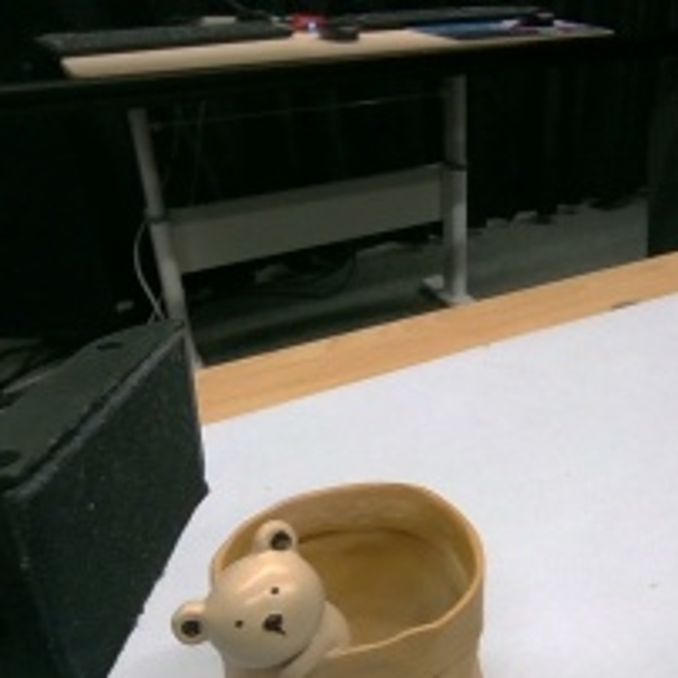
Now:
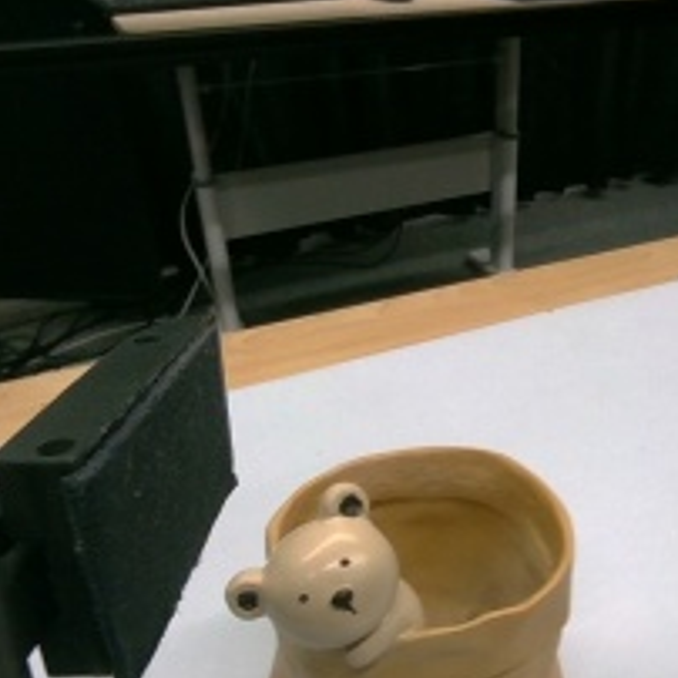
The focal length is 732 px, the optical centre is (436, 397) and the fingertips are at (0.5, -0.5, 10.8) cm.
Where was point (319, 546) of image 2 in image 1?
[253, 578]
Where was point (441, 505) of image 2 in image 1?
[373, 535]
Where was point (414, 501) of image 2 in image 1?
[348, 533]
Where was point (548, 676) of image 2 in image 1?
out of view
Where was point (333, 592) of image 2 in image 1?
[265, 617]
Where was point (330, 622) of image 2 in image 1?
[264, 644]
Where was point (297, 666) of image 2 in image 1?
out of view
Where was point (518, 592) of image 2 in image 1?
[443, 610]
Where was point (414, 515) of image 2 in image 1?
[349, 545]
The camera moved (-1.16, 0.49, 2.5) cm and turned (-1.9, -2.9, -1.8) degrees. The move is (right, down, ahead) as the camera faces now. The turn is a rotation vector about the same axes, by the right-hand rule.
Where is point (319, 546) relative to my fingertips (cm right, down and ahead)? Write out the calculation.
In image 1: (253, 578)
Lens distortion: small
With the camera's turn undone = (253, 578) rotated by (1.9, 2.9, 1.8) degrees = (288, 545)
Shift in x = 288 - 319 = -31 px
Pixels from centre = 288 - 436 = -148 px
Depth = (focal length * move right - pixels from centre * move ahead) / shift = (732 * (-1.16) - (-148) * 2.5) / (-31) = (-849.12 - (-370)) / (-31) = -479.12 / (-31) = 15.5 cm
Right of the camera = (x - centre x) * depth / focal length = (319 - 436) * 15.5 / 732 = -2.5 cm
Down from the camera = (y - centre y) * depth / focal length = (546 - 397) * 15.5 / 732 = 3.2 cm
From the fingertips = (right, down, depth) - fingertips = (-2.5, 3.2, 15.5) - (0.5, -0.5, 10.8) = (-3.0, 3.7, 4.7) cm
Between the fingers? no
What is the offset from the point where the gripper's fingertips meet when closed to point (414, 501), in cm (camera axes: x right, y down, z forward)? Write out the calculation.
In image 1: (348, 533)
Lens distortion: small
With the camera's turn undone = (348, 533) rotated by (1.9, 2.9, 1.8) degrees = (382, 505)
Shift in x = 382 - 414 = -32 px
Pixels from centre = 382 - 436 = -54 px
Depth = (focal length * move right - pixels from centre * move ahead) / shift = (732 * (-1.16) - (-54) * 2.5) / (-32) = (-849.12 - (-135)) / (-32) = -714.12 / (-32) = 22.3 cm
Right of the camera = (x - centre x) * depth / focal length = (414 - 436) * 22.3 / 732 = -0.7 cm
Down from the camera = (y - centre y) * depth / focal length = (501 - 397) * 22.3 / 732 = 3.2 cm
From the fingertips = (right, down, depth) - fingertips = (-0.7, 3.2, 22.3) - (0.5, -0.5, 10.8) = (-1.2, 3.7, 11.5) cm
Between the fingers? no
